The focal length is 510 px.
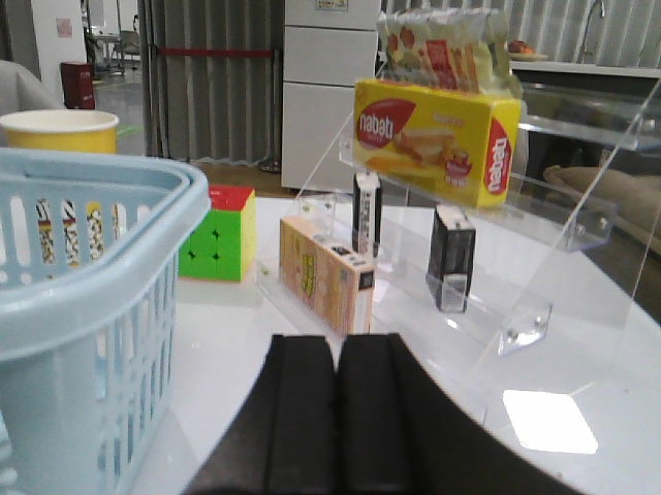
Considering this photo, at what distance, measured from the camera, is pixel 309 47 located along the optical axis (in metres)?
3.02

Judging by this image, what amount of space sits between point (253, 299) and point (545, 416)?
314mm

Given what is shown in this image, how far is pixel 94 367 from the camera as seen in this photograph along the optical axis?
9.35 inches

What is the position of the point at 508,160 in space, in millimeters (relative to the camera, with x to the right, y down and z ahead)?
(159, -66, 448)

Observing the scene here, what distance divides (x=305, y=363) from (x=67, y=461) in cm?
20.1

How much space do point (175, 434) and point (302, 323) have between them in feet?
0.60

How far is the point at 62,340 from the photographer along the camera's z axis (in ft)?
0.65

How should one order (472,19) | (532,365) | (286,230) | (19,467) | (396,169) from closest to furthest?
(19,467), (472,19), (532,365), (396,169), (286,230)

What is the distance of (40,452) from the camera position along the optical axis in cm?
23.0

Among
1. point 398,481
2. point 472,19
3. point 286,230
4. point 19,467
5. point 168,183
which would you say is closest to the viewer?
point 398,481

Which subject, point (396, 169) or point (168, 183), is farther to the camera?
point (396, 169)

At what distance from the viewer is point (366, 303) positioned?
47.9 cm

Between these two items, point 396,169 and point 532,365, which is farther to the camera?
point 396,169

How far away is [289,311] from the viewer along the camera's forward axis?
55.4 cm

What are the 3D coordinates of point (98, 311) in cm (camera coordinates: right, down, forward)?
(-9.2, 3.1, 20.6)

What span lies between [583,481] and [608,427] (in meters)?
0.07

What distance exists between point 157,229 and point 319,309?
28.7 centimetres

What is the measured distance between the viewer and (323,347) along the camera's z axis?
10.7cm

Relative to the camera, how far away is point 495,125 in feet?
1.39

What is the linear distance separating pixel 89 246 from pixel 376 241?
10.08 inches

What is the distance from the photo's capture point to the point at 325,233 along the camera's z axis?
536 millimetres

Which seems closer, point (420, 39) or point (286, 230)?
point (420, 39)

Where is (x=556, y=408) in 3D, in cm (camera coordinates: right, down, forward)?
(19.2, 14.5, 43.0)
